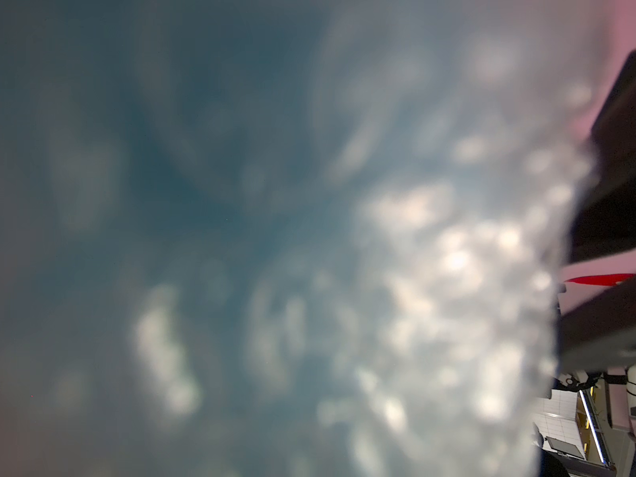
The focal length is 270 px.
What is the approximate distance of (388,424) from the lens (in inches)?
2.87

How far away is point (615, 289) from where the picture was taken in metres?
0.074

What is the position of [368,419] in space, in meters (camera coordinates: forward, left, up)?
(0.092, -0.018, -0.059)

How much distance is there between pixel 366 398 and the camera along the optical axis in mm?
93

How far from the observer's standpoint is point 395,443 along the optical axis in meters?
0.066

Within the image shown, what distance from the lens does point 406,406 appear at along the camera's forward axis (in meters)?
0.097

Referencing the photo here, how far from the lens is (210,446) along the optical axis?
6.5cm

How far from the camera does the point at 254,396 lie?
0.072 meters

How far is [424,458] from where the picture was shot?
13.8 cm

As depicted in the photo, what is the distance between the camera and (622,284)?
77 mm
